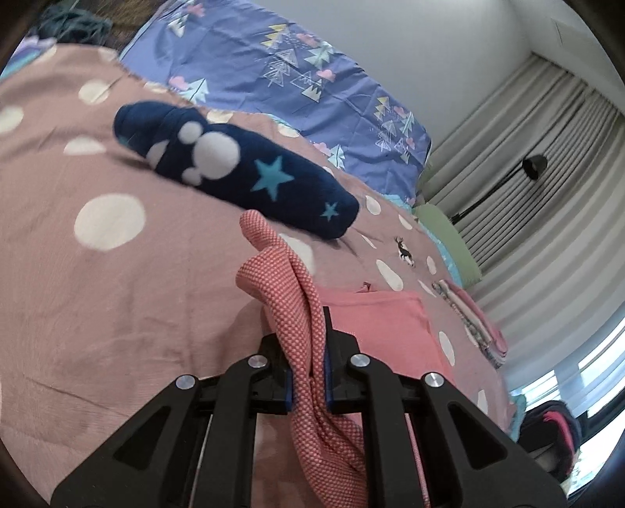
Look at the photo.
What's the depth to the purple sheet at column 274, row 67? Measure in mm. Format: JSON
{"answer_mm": 682}
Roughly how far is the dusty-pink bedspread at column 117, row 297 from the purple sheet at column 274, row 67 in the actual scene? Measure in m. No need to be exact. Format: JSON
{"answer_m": 0.90}
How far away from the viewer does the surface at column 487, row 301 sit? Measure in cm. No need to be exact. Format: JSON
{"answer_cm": 106}
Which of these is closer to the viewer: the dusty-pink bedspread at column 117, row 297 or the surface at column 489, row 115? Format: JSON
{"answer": "dusty-pink bedspread at column 117, row 297"}
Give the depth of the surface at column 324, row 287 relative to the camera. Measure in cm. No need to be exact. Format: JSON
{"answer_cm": 27}
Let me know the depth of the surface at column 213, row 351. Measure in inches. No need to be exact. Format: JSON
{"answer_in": 6}
